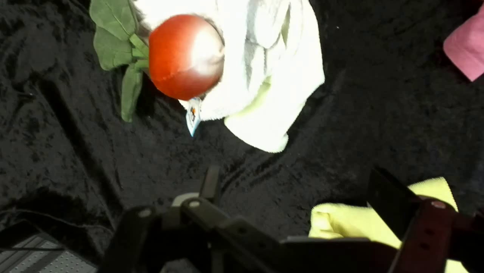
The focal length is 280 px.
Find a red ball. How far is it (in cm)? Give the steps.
Position in the image: (181, 57)
Endpoints: (186, 14), (186, 101)
Span in the image = 101 - 14 = 87 px
Physical span: about 8.3 cm
Distance = focal length * physical span / span in the image = 280 * 8.3 / 87 = 26.7 cm
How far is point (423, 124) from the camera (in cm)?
29.8
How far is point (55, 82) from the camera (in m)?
0.407
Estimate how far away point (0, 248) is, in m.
0.366
